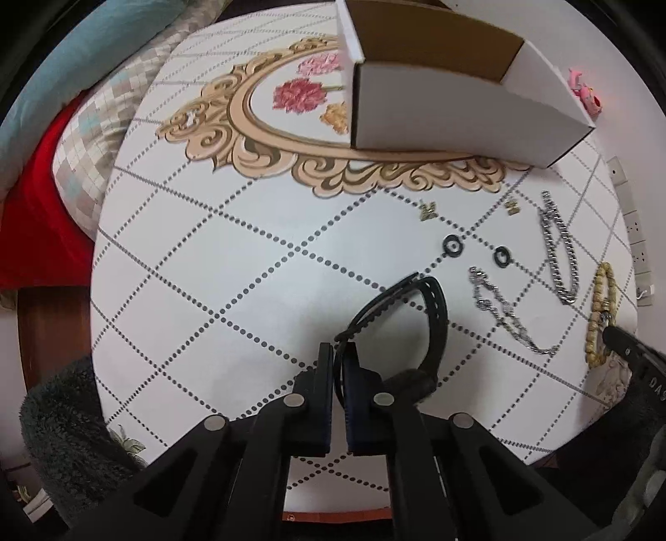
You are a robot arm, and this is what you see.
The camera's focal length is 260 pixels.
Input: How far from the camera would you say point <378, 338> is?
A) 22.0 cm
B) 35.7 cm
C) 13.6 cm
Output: C
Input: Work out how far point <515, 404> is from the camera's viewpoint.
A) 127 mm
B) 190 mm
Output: A
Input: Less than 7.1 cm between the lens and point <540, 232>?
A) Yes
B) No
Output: B
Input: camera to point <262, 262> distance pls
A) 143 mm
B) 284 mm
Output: A
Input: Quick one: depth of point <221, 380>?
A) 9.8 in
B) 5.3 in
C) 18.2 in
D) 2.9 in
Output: B
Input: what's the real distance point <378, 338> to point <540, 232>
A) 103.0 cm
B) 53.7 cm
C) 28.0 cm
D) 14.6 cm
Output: D
